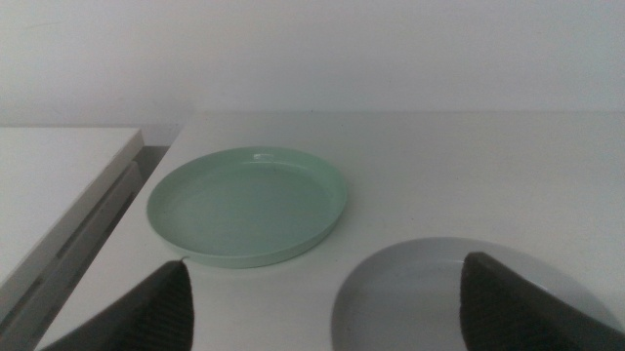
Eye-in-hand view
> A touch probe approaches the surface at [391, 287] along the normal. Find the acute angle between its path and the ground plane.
~89°.
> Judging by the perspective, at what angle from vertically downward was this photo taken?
~58°.
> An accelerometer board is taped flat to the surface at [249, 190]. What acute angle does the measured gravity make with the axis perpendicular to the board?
~0°.
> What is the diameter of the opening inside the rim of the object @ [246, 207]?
~185 millimeters.
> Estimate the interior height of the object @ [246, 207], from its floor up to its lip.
~15 millimeters.
